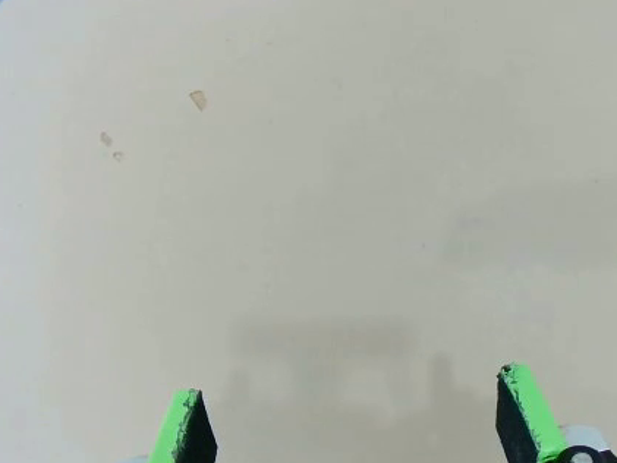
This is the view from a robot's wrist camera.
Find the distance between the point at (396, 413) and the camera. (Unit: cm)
The point at (396, 413) sits about 23.9 cm away.

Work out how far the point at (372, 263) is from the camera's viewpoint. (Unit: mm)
252 mm.

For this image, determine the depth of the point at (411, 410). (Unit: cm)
I'd say 23.8 cm.

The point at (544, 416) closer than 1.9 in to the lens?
No.

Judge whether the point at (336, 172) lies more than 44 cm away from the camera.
No.

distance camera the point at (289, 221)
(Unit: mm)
263 mm, roughly.

